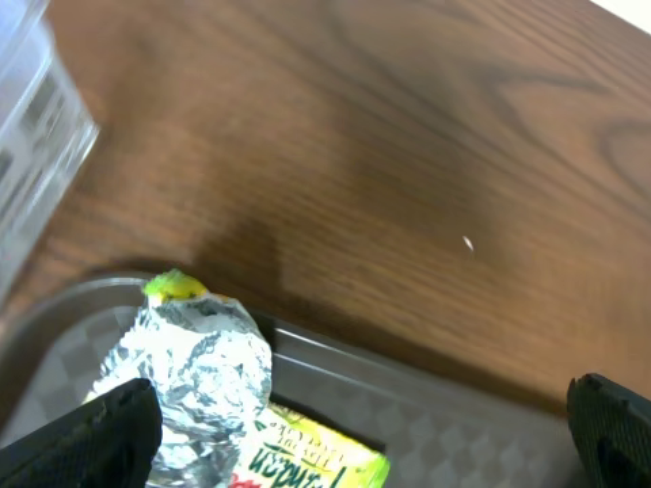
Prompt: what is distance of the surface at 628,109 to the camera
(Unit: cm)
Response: 29.1 centimetres

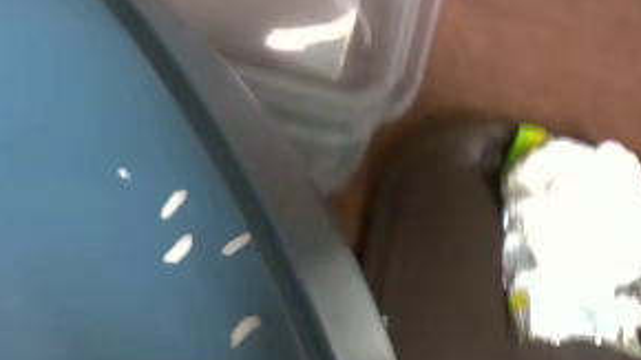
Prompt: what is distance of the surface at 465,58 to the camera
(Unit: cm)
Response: 35.8 centimetres

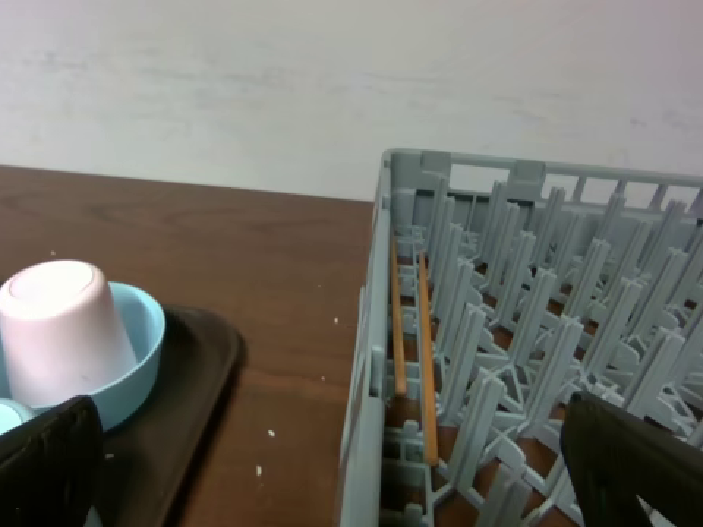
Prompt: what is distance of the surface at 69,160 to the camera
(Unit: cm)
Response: 62.6 centimetres

